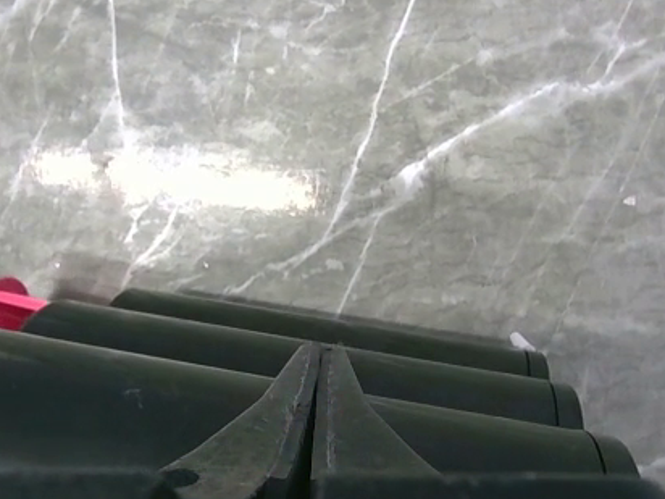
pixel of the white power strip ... no white power strip in this image
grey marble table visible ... Y
